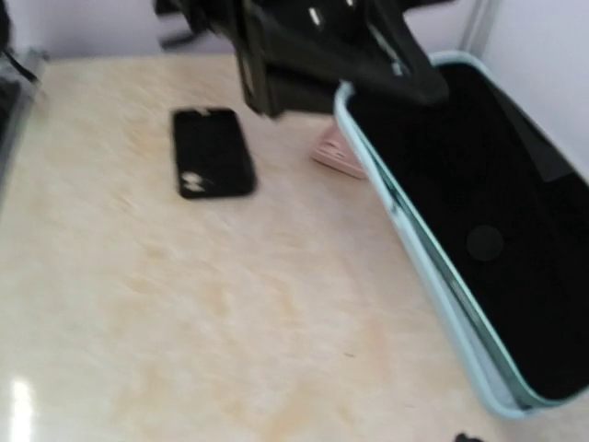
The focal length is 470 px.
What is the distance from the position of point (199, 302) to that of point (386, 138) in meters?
0.22

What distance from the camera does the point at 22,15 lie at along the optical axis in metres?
0.59

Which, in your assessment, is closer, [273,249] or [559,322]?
[559,322]

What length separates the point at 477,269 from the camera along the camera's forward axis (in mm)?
152

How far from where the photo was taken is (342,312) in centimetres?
36.1

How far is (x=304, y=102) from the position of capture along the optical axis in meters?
0.22

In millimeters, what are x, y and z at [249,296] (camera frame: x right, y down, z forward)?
(-31, 58, 359)

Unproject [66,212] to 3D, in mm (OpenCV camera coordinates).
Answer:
(-199, -8, 396)

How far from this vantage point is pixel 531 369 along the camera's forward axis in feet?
0.46

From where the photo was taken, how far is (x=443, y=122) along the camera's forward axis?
0.19 metres

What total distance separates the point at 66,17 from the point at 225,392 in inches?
23.34

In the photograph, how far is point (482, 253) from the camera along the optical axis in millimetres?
155

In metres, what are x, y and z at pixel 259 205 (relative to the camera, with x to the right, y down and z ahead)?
(-0.029, -0.014, 0.438)

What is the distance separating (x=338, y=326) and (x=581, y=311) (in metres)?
0.22

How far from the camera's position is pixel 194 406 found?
286mm

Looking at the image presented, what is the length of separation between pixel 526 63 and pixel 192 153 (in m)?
0.58

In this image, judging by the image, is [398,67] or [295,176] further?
[295,176]

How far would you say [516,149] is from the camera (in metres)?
0.18

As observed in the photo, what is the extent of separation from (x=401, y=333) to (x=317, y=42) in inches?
9.50

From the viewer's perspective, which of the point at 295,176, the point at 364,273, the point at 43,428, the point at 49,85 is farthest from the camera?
the point at 49,85

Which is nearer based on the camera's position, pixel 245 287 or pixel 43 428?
pixel 43 428

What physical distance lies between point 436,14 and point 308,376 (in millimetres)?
714

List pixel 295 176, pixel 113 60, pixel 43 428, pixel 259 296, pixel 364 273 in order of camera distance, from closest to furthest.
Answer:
pixel 43 428
pixel 259 296
pixel 364 273
pixel 295 176
pixel 113 60
